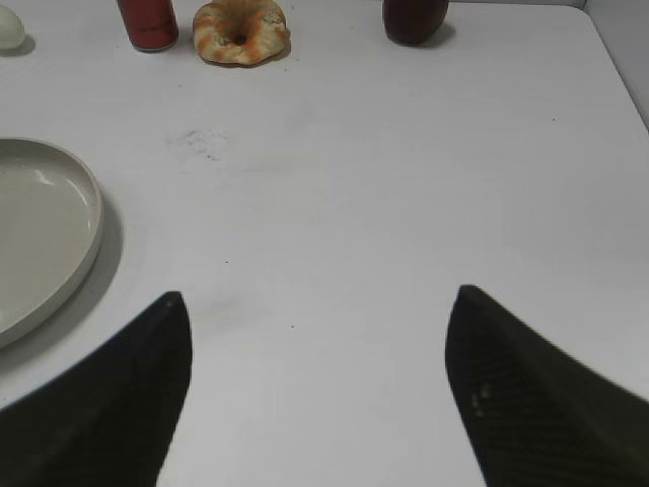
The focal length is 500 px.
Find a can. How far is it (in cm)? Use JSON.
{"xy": [147, 21], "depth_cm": 46.8}
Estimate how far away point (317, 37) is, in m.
0.50
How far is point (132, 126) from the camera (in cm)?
43.0
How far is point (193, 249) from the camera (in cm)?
35.2
